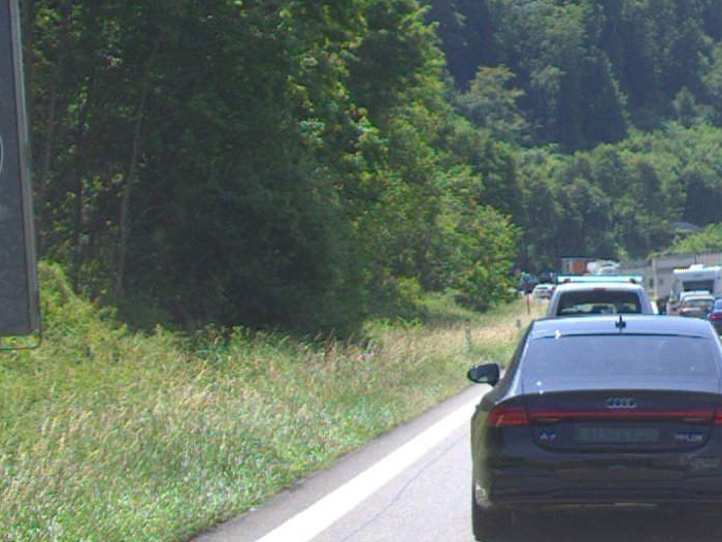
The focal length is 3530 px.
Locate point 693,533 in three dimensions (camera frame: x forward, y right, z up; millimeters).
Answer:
(22652, 2140, -1672)

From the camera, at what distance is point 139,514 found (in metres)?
19.2

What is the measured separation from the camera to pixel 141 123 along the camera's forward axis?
66.9 meters

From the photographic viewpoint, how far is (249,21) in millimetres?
65838

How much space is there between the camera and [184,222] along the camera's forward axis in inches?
2684

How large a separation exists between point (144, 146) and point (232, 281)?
10.9ft

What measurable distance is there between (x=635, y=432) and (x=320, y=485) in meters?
8.07

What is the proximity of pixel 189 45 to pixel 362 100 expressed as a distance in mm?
5975

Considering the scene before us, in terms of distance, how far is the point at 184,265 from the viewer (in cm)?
6495

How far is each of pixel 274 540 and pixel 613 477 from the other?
2.44m

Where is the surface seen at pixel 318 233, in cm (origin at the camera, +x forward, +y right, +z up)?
(6611, -79, 70)

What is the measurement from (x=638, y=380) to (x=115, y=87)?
158ft

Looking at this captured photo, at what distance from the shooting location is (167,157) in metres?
65.6

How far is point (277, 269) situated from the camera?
6568 cm

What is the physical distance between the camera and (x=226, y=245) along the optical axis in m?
66.0

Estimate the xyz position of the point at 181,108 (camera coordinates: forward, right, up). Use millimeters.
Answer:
(65949, -3318, 2971)

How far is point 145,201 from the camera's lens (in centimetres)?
6695

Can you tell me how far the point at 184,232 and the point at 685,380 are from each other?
4527cm
